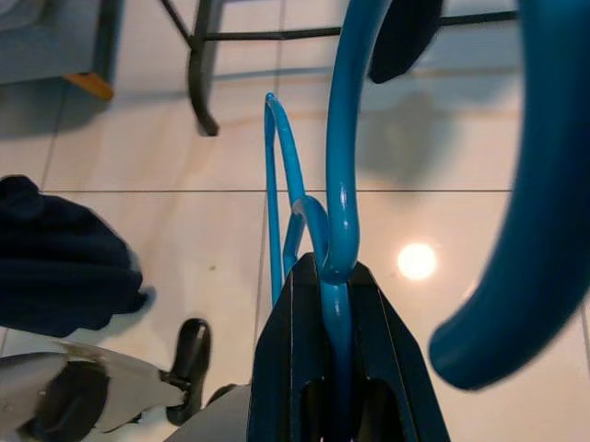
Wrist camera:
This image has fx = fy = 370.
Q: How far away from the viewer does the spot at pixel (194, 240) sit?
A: About 74.8 centimetres.
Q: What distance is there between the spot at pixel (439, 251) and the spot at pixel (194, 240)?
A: About 45.9 centimetres.
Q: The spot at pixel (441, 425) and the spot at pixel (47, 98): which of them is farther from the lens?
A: The spot at pixel (47, 98).
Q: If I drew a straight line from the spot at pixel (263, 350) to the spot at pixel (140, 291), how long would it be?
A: About 74.3 centimetres.
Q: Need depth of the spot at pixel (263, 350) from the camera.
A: About 6.8 centimetres.
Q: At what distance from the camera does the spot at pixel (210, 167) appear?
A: About 78.4 centimetres.
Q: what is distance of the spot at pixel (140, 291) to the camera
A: About 73.7 centimetres.
